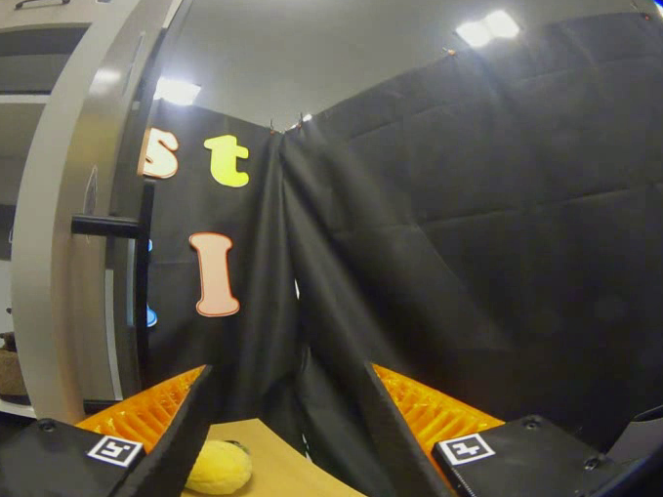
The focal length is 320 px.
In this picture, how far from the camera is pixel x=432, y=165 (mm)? 796 millimeters.
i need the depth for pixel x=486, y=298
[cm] 65.4 centimeters.
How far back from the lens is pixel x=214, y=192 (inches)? 44.7 inches.
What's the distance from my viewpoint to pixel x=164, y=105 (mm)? 1033 millimeters.
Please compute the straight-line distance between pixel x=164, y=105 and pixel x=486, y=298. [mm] 1371 millimeters.
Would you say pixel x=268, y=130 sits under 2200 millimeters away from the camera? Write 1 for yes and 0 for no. 1
